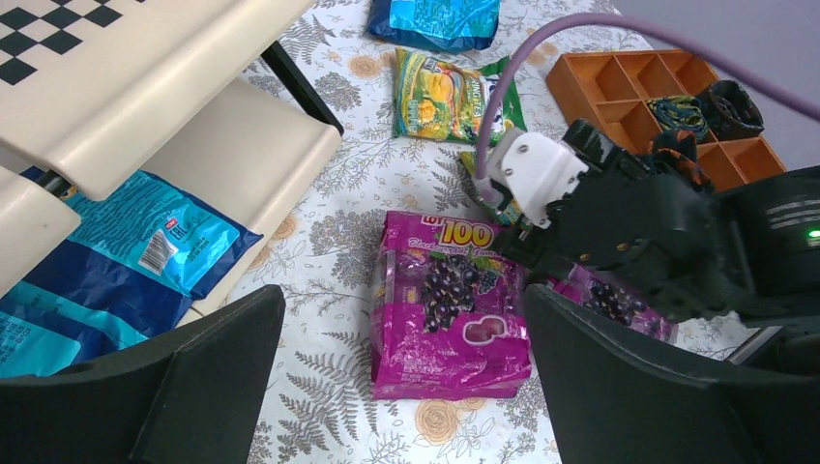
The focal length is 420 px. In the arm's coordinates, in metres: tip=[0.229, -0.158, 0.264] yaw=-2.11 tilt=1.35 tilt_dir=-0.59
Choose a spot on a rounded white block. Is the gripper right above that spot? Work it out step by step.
Rounded white block: pixel (533, 169)
Spot straight below the gripper: (346, 383)
Gap right in the picture ~ 0.108 m
Gap up in the picture ~ 0.126 m
Picture right, in the arm's axes = (cos(yaw), sin(yaw)) = (cos(-2.11), sin(-2.11)) = (-0.513, -0.858)
Picture up, in the arm's axes = (-sin(yaw), cos(yaw)) = (0.858, -0.513)
Move = gap right * picture right + gap up * picture up = 0.108 * (-0.513, -0.858) + 0.126 * (0.858, -0.513) = (0.053, -0.157) m
New position = tip + move = (0.229, -0.158) + (0.053, -0.157) = (0.282, -0.315) m
Distance to move = sqrt(0.053**2 + (-0.157)**2) = 0.166 m
Lined up (within 0.02 m)? 0.166 >= 0.02, so no
